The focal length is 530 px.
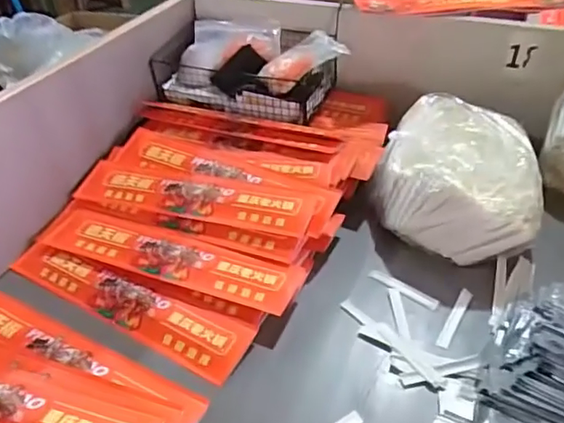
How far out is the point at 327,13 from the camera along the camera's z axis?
842 mm

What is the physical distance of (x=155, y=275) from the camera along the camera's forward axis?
628 mm

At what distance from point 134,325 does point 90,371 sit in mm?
82

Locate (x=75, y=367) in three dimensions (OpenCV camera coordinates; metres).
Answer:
(-0.206, 0.156, 0.528)

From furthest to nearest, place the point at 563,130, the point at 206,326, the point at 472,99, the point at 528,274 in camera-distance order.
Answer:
the point at 472,99
the point at 563,130
the point at 528,274
the point at 206,326

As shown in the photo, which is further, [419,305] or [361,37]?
[361,37]

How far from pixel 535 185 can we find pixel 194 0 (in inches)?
24.48

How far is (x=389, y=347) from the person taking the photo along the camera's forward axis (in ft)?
1.862

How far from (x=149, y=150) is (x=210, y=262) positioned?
232 millimetres

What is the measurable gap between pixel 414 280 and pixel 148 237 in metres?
0.337

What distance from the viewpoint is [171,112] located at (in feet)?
2.720

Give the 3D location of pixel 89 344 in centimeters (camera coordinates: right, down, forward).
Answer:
(-20.4, 14.1, 56.1)

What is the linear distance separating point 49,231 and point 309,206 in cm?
34.7

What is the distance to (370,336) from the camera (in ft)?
1.906

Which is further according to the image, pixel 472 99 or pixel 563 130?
pixel 472 99

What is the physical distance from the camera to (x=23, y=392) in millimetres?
466

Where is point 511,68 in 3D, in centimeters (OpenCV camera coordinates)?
(34.1, -21.2, 78.7)

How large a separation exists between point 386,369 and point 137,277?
0.307 meters

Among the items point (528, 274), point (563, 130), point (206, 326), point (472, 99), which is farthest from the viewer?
point (472, 99)

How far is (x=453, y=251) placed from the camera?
0.640 metres

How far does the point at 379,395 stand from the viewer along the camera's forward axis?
0.524m

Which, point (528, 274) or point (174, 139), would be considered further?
point (174, 139)

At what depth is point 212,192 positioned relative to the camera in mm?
690
